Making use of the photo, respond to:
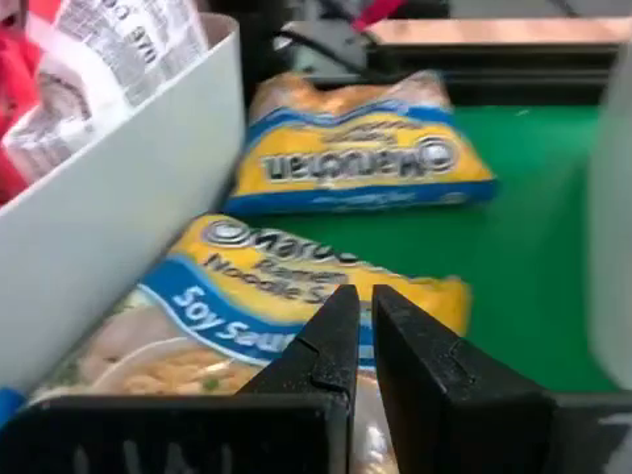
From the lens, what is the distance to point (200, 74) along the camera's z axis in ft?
0.589

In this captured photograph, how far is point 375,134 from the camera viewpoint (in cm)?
22.4

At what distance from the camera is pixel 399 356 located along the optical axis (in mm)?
77

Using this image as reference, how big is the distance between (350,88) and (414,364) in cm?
23.3

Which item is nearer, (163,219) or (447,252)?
(163,219)

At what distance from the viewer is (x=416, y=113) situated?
24.0cm

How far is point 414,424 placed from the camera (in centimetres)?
7.0

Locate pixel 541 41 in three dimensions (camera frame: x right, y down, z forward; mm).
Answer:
(189, -164, 351)

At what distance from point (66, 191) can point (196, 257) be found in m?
0.057

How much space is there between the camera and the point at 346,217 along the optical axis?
0.744 feet

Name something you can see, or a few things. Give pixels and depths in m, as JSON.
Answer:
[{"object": "white tray walls", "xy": [112, 210], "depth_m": 0.157}]

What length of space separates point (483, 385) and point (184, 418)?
4.1 cm

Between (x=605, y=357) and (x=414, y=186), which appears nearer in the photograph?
(x=605, y=357)

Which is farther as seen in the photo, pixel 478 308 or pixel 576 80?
pixel 576 80

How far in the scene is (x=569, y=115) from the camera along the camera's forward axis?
0.968 feet

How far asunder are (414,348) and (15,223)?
0.117 metres

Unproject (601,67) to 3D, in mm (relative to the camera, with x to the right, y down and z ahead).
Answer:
(215, -128, 314)

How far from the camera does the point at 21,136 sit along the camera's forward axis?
143 millimetres
